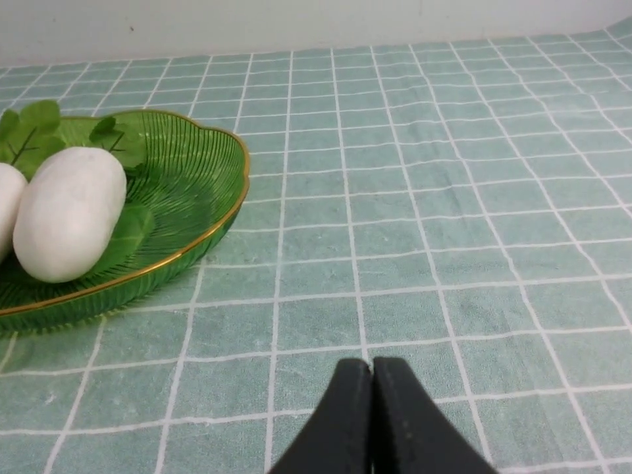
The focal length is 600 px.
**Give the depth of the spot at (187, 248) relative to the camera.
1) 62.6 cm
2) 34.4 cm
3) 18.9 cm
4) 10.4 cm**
2) 34.4 cm

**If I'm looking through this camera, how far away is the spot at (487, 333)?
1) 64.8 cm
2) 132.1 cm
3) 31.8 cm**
3) 31.8 cm

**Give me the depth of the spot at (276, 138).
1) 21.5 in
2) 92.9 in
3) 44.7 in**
1) 21.5 in

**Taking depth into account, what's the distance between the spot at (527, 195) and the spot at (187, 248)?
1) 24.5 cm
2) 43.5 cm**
1) 24.5 cm

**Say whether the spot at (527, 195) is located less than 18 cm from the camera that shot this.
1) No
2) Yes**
1) No

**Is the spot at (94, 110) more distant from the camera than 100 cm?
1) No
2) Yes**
1) No

